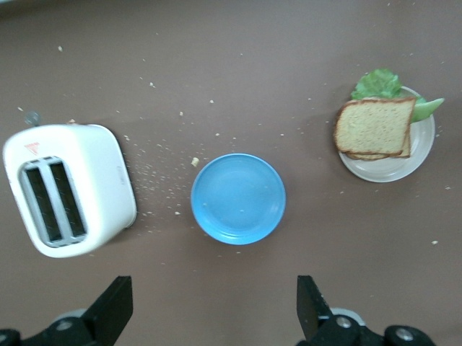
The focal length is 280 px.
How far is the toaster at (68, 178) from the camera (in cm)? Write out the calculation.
True size ≈ 21.5 cm
Edge pixels: (52, 124), (90, 251)
Size in pixels = √((90 − 52)² + (251 − 124)²) = 133 px
Distance = focal length × true size / size in pixels = 280 × 21.5 / 133 = 45.3 cm
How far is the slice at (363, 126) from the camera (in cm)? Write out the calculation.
True size ≈ 14.6 cm
Edge pixels: (335, 126), (409, 126)
Size in pixels = 409 − 335 = 74 px
Distance = focal length × true size / size in pixels = 280 × 14.6 / 74 = 55.2 cm
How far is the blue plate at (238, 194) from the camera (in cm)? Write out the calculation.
True size ≈ 19.9 cm
Edge pixels: (191, 199), (285, 199)
Size in pixels = 285 − 191 = 94 px
Distance = focal length × true size / size in pixels = 280 × 19.9 / 94 = 59.3 cm
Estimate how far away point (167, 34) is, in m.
0.566
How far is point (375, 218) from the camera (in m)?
0.616
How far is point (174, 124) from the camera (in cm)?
59.3
